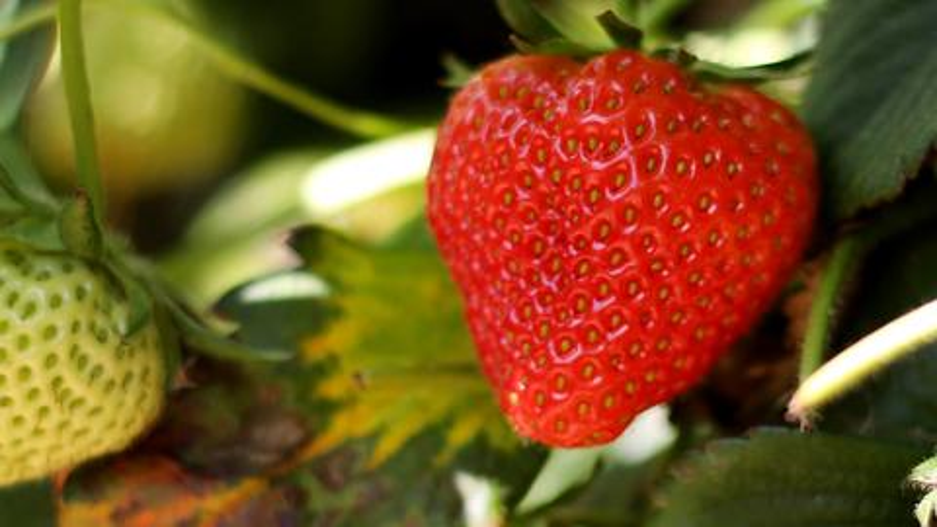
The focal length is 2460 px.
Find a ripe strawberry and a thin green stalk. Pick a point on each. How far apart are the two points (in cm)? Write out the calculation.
Ripe strawberry: at (611, 231), depth: about 21.7 cm
Thin green stalk: at (826, 303), depth: about 22.4 cm
Offset in the image plane: about 2.1 cm
Depth offset = 22.4 - 21.7 = 0.7 cm
Straight-line distance = sqrt(offset in the image plane^2 + depth offset^2) = sqrt(2.1^2 + 0.7^2) = 2.2 cm
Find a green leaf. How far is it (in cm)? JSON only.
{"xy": [395, 348], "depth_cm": 24.7}
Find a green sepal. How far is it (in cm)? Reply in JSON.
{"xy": [211, 336], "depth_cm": 22.7}
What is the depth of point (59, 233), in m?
0.219
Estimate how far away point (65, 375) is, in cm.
21.9
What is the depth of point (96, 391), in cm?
22.1
